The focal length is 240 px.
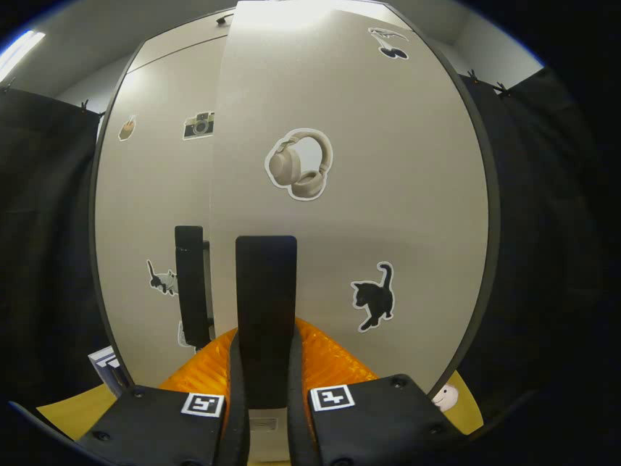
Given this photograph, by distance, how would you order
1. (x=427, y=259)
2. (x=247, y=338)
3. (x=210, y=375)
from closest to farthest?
(x=210, y=375), (x=247, y=338), (x=427, y=259)

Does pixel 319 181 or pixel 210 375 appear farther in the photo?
pixel 319 181

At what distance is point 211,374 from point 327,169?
6.50 inches

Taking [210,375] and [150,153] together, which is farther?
[150,153]

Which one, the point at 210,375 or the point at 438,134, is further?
the point at 438,134

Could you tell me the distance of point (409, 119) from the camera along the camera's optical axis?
165 mm

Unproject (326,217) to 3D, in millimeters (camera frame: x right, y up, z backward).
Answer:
(12, 12, -167)

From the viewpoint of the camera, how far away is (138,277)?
168 mm

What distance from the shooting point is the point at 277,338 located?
0.127m

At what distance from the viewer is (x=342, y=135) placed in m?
0.165

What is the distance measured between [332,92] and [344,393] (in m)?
0.222

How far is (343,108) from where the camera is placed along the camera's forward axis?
16.3 centimetres

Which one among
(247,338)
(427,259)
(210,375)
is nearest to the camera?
(210,375)

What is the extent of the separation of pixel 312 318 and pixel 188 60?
0.331 meters

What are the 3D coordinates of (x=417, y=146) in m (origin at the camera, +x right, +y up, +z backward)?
(0.092, 0.078, -0.167)

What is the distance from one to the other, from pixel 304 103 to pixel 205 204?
0.126 metres

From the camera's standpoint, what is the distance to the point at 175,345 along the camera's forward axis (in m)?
0.175

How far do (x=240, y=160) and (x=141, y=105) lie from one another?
0.151 meters

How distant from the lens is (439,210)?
170 mm

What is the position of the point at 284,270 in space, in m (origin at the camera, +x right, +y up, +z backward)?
(-0.015, -0.025, -0.133)

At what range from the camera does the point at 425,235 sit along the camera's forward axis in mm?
171

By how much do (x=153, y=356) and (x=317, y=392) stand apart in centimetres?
21.6

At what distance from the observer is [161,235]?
16.6 cm
